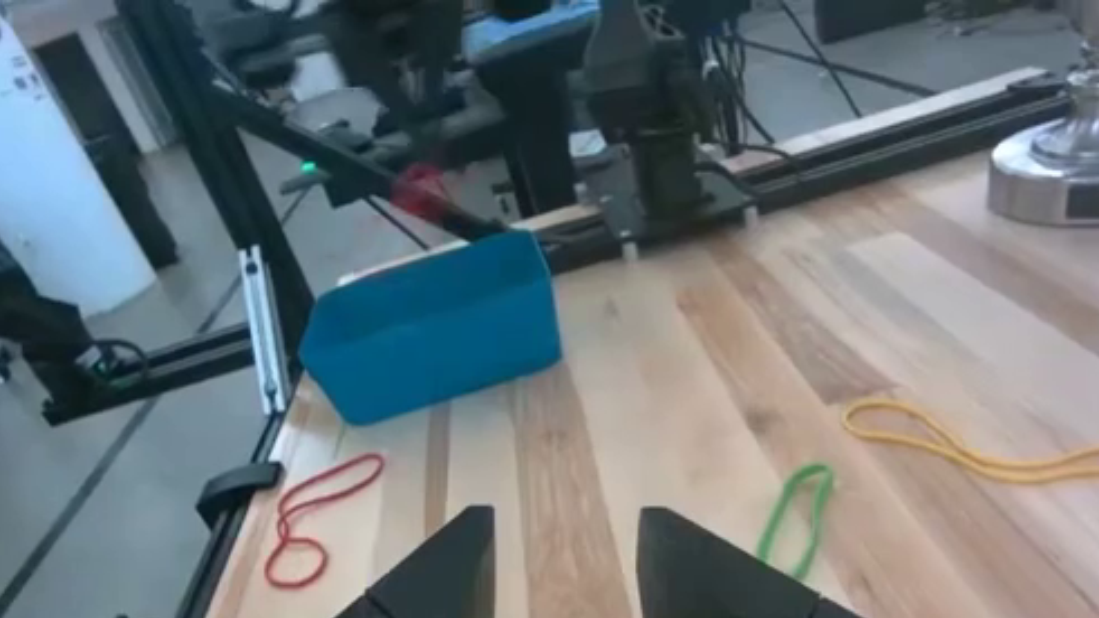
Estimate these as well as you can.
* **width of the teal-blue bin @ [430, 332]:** 17.7 cm.
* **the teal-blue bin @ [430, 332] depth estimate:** 49.6 cm.
